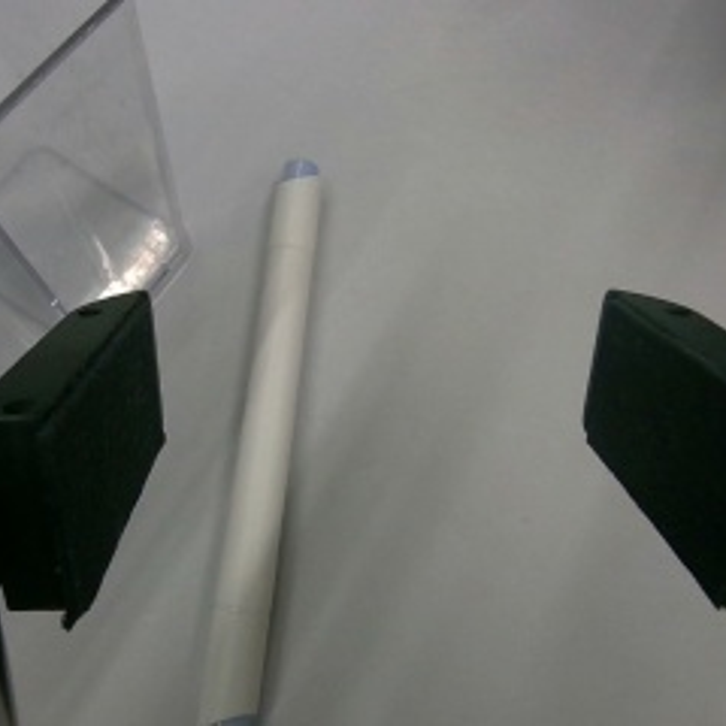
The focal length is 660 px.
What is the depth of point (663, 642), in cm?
16.1
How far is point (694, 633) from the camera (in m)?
0.161
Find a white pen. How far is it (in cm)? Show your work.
Location: (252, 539)
Endpoints: (239, 440), (290, 447)
Size in the image = √((290 - 239)² + (447 - 440)²) = 51 px
Real size ≈ 1.2 cm
Depth = focal length × real size / size in the image = 660 × 1.2 / 51 = 15.5 cm
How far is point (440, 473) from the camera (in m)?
0.171
